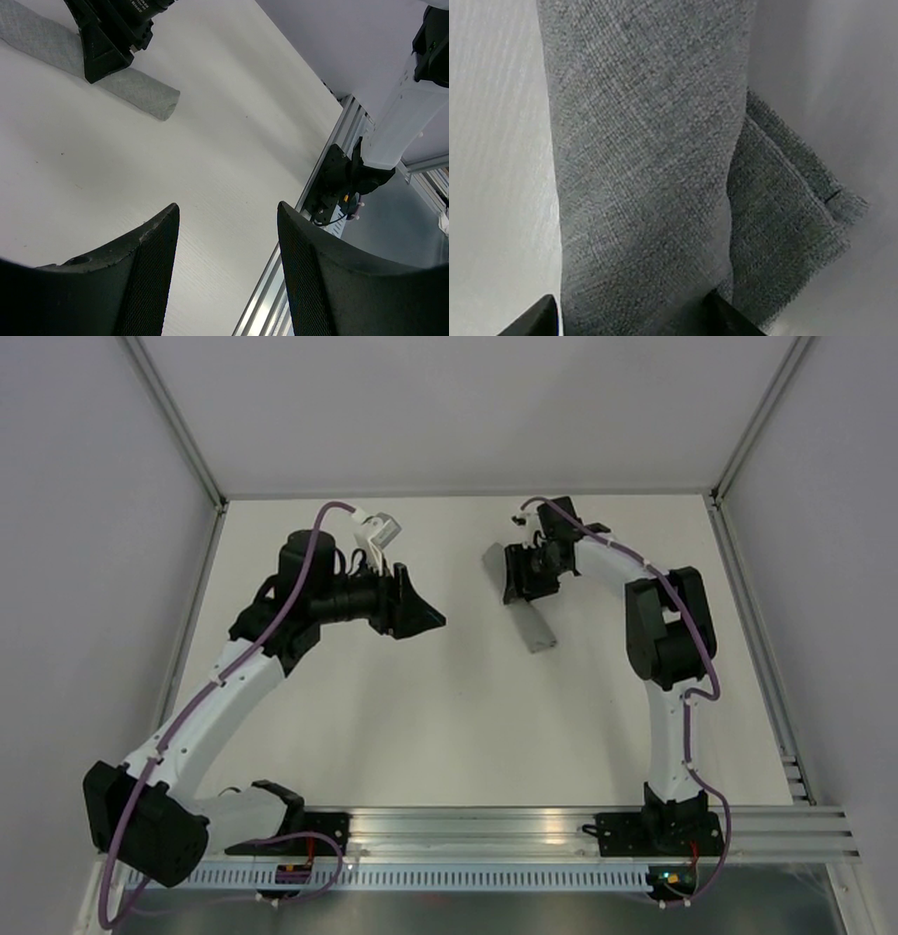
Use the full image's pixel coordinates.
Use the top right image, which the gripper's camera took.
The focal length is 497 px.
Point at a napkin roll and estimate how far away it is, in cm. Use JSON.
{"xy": [640, 154], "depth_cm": 11.4}
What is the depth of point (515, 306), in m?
0.19
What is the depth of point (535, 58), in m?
0.15
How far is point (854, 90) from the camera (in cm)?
12.2
